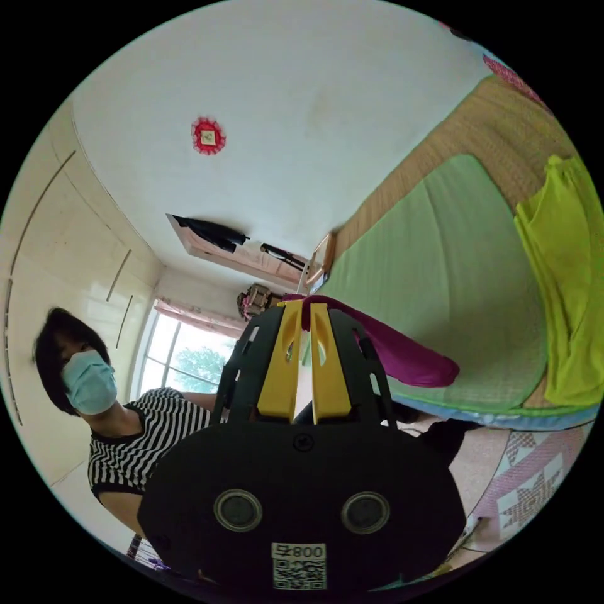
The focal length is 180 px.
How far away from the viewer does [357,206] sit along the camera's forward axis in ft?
4.085

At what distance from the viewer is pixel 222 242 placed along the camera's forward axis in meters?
2.018

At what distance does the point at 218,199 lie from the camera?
1.459 metres

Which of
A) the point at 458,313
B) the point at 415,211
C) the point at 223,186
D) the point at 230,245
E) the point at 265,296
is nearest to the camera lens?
the point at 458,313

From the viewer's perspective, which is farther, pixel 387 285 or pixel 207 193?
pixel 207 193

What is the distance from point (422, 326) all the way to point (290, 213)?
4.947 ft

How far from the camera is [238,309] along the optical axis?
14.147 feet

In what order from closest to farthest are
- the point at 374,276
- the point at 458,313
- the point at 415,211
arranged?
1. the point at 458,313
2. the point at 415,211
3. the point at 374,276

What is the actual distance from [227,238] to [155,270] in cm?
358.7

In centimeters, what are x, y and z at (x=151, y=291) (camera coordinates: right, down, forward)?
(-430.4, -48.4, 382.8)

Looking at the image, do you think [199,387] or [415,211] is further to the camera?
[199,387]

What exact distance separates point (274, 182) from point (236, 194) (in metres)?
0.434

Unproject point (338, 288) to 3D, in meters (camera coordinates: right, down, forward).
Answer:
(0.240, -0.148, 1.251)

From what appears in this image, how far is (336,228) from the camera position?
62.07 inches

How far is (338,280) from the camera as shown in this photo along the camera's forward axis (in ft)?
4.218

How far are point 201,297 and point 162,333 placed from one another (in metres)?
1.599

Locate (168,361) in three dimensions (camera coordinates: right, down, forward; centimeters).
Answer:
(-378.3, 145.3, 390.2)

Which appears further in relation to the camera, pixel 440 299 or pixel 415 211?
pixel 415 211

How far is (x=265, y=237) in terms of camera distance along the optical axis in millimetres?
2010

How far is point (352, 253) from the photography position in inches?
46.68

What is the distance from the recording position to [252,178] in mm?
1182

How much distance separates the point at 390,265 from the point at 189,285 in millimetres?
4871

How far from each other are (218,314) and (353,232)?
13.050 feet
